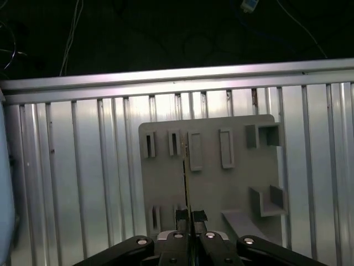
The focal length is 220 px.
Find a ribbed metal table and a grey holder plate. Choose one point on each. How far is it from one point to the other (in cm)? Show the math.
Ribbed metal table: pixel (83, 183), depth ~ 33.5 cm
Grey holder plate: pixel (238, 183), depth ~ 33.1 cm
Offset across the image ~ 23.7 cm
Depth offset = 33.5 - 33.1 = 0.4 cm
Distance = sqrt(offset across the image**2 + depth offset**2) = sqrt(23.7**2 + 0.4**2) = 23.7 cm
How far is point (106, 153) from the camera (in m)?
0.337
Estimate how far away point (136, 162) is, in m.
0.336
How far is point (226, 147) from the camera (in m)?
0.322
